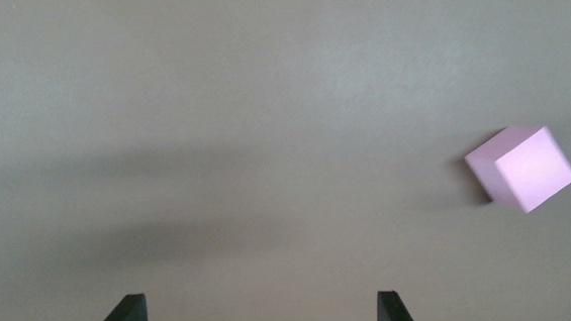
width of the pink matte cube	8 cm
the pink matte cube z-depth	37 cm
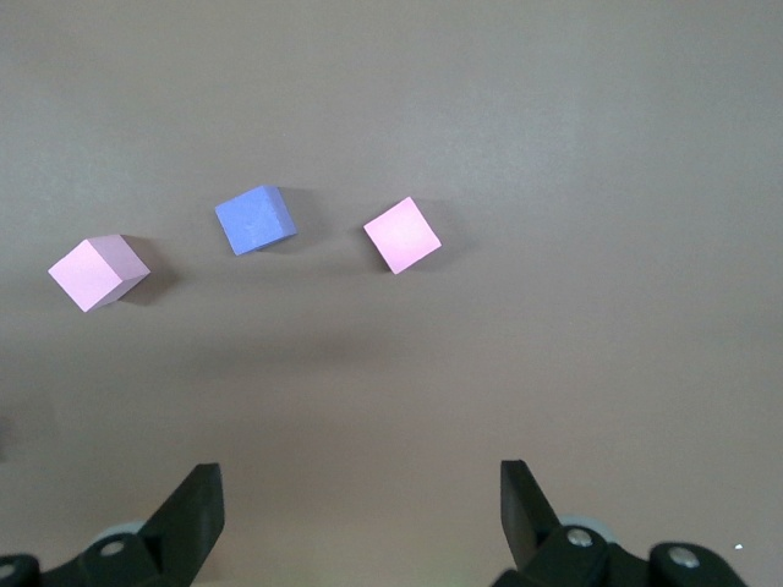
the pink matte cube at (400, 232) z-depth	50 cm
